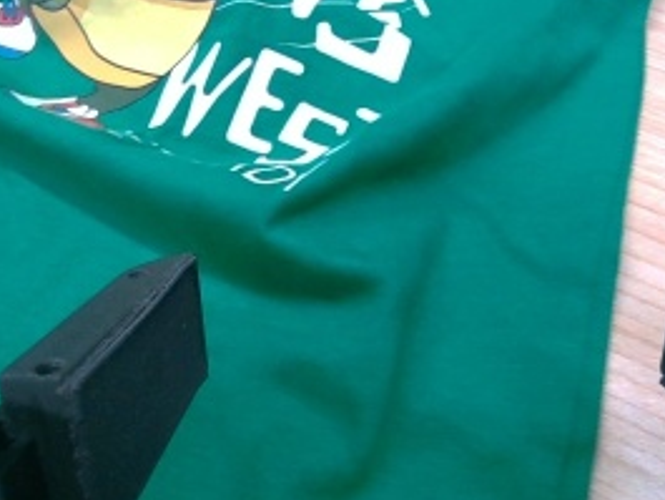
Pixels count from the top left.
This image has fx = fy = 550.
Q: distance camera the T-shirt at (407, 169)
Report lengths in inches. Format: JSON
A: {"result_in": 5.6}
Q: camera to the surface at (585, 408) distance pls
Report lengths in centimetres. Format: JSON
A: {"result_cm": 11.2}
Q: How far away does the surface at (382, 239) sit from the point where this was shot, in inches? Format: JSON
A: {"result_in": 4.9}
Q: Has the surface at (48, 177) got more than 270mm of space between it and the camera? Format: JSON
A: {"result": false}
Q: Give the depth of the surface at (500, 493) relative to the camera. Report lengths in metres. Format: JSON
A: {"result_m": 0.105}
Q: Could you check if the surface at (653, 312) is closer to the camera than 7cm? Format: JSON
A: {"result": false}
